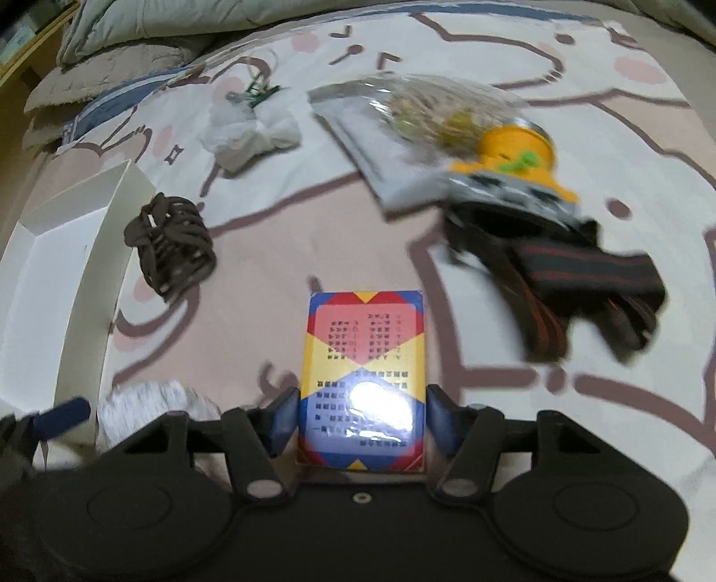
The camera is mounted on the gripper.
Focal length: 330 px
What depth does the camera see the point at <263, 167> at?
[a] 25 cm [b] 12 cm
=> a
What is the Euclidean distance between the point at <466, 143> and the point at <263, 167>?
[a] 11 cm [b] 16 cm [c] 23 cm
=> b
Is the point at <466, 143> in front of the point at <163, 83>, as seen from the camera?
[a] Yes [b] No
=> a
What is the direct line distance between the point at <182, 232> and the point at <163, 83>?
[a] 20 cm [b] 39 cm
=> b
